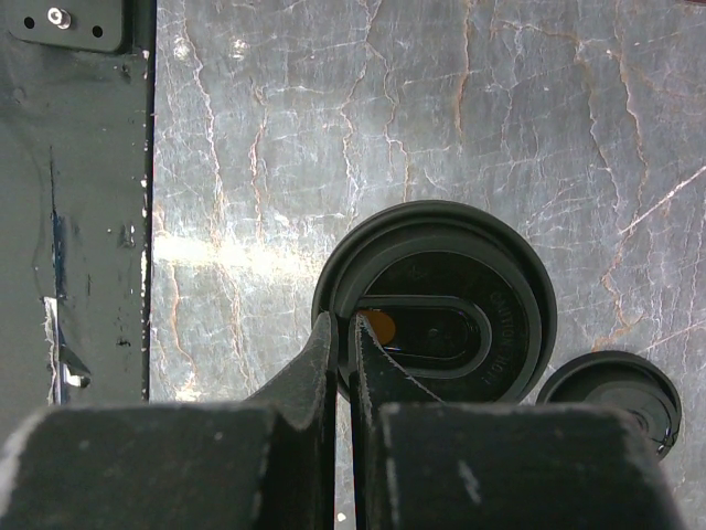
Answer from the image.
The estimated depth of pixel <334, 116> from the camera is 10.0 in.
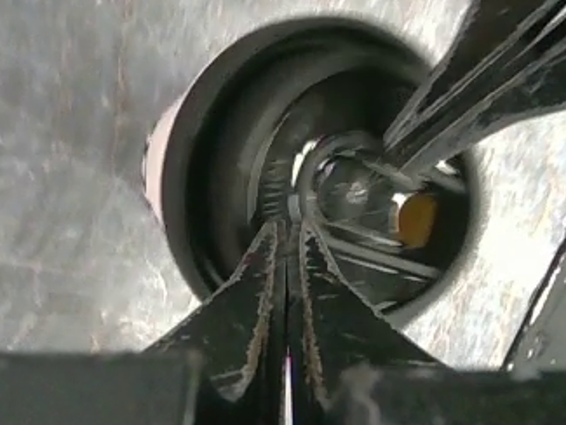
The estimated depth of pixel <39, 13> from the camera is 9.8 in.
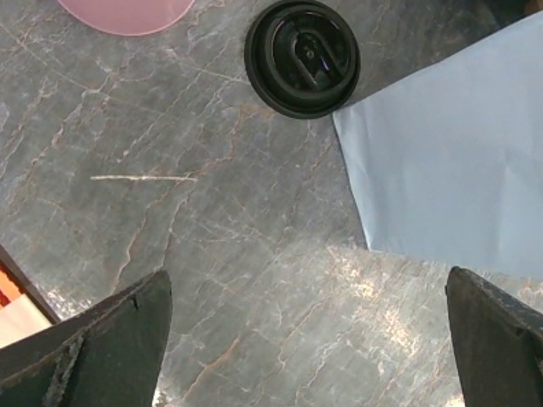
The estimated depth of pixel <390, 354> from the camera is 16.6 in.
